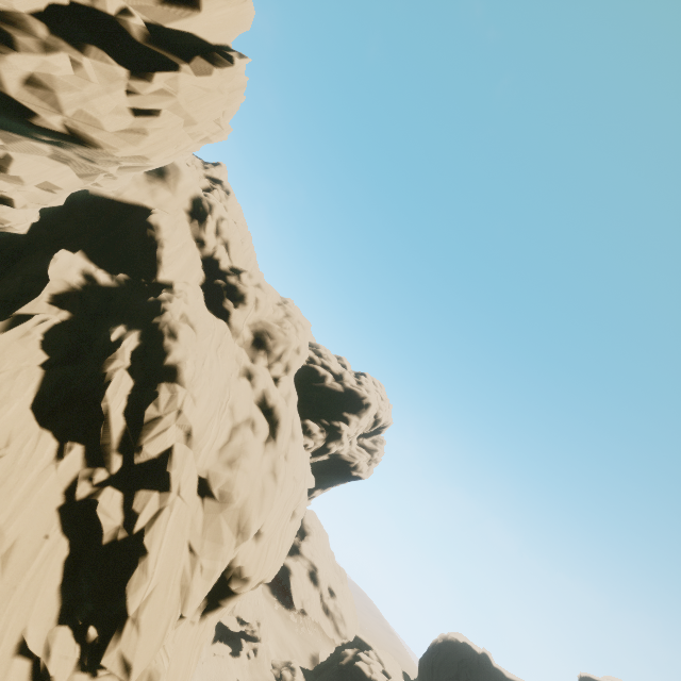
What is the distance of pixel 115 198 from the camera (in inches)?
1064

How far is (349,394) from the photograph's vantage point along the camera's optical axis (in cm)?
4819

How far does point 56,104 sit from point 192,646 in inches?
1130

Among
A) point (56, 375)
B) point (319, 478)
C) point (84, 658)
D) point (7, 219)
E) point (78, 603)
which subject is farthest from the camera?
point (319, 478)

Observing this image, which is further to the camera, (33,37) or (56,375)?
(56,375)

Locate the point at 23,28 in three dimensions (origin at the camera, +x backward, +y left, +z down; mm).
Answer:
(-9984, 9282, -9158)

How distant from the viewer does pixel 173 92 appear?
12922mm

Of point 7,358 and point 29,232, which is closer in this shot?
point 7,358

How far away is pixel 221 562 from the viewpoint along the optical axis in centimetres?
1903

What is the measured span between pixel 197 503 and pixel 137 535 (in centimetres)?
349

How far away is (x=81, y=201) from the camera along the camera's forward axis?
1011 inches

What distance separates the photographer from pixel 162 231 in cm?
2728

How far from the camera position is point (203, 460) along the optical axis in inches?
821

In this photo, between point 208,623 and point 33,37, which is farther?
point 208,623

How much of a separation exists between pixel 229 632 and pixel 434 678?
3879 centimetres

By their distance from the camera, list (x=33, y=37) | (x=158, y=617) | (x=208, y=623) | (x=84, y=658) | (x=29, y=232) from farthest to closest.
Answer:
(x=29, y=232)
(x=208, y=623)
(x=158, y=617)
(x=84, y=658)
(x=33, y=37)

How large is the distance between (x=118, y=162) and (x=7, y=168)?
4377 millimetres

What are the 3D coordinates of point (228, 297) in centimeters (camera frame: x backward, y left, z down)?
(-3222, 1062, -408)

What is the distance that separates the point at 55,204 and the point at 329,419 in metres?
35.7

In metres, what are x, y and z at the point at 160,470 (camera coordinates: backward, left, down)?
(-18.66, 9.88, 7.14)

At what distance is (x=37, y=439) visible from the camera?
15.6 meters

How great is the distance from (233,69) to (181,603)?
24.8 metres

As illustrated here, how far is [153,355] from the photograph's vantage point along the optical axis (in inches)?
837
